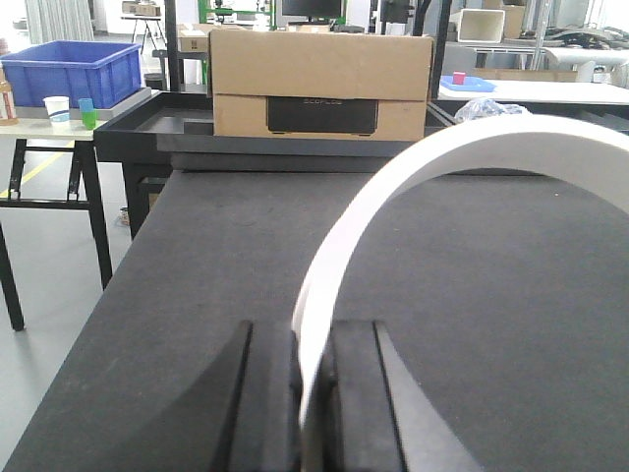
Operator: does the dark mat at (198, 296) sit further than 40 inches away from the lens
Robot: No.
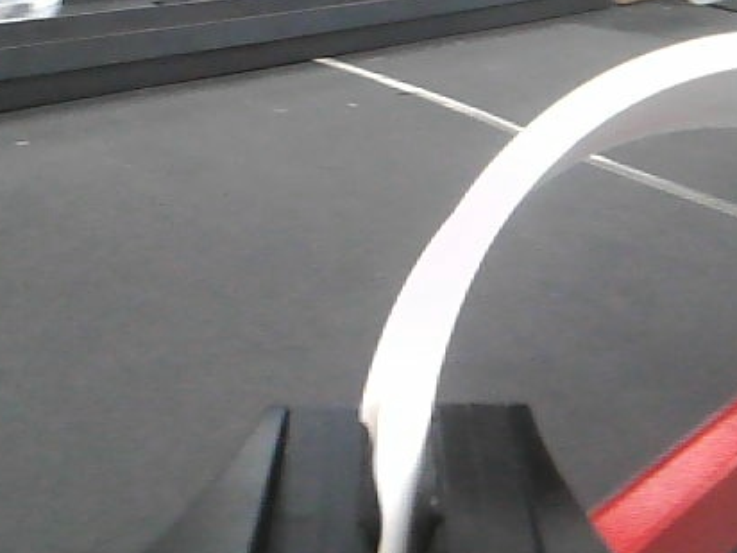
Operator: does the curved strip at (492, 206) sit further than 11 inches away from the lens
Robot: No.
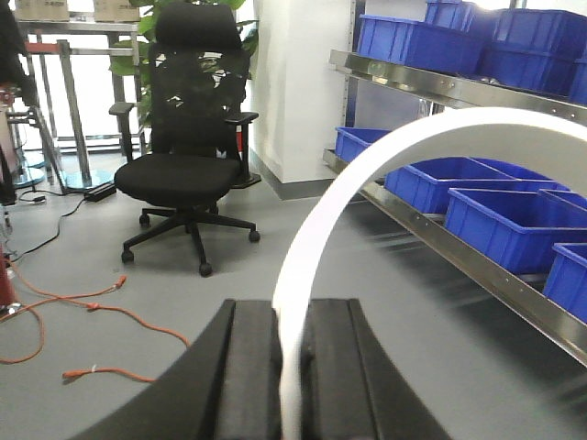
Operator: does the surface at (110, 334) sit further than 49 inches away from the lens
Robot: Yes.
